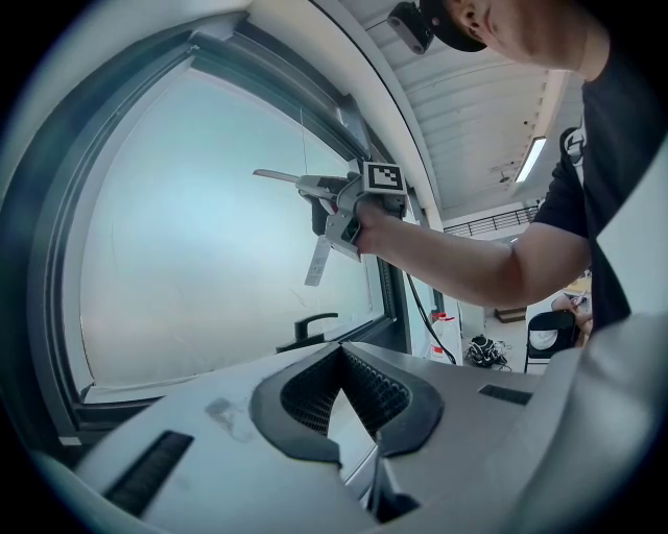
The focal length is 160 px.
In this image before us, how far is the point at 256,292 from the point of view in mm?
286

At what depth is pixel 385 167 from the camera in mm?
222

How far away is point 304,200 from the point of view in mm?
434

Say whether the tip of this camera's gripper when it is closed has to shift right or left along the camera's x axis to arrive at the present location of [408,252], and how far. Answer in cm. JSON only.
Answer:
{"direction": "right", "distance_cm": 9.4}

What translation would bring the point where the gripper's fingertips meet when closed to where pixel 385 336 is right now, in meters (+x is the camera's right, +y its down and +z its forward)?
(0.170, 0.206, 0.437)

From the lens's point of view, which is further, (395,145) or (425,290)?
(425,290)

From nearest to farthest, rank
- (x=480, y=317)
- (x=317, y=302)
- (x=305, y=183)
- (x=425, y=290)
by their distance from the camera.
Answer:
1. (x=305, y=183)
2. (x=317, y=302)
3. (x=425, y=290)
4. (x=480, y=317)

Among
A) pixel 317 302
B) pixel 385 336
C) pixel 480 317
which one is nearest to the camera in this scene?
pixel 317 302

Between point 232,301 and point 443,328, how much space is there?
5.198ft

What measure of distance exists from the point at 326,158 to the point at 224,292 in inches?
24.16

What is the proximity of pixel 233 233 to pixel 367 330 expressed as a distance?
1.453 ft

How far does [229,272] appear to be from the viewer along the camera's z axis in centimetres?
25.2

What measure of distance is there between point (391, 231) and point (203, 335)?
1.111 feet

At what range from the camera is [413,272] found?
228 millimetres

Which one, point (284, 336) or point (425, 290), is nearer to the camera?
point (284, 336)

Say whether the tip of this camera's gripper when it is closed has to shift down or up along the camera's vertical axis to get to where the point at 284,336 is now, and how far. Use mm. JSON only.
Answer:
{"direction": "down", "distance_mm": 94}

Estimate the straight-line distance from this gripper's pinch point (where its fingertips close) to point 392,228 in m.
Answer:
0.172

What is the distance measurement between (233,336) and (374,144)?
172.5 cm

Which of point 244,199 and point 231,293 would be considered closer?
point 231,293

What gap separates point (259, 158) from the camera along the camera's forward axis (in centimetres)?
33.1

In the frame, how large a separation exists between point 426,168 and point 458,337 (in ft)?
7.087

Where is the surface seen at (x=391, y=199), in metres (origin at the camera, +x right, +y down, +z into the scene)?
(0.083, -0.103, 0.224)

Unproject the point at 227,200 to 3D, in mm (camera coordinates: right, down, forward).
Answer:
(-221, -132, 263)

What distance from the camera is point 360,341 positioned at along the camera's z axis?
404 mm

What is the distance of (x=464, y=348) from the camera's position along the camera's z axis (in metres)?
1.793

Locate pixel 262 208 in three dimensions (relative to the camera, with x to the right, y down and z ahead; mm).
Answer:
(-171, -134, 326)

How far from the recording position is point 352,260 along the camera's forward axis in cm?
57.3
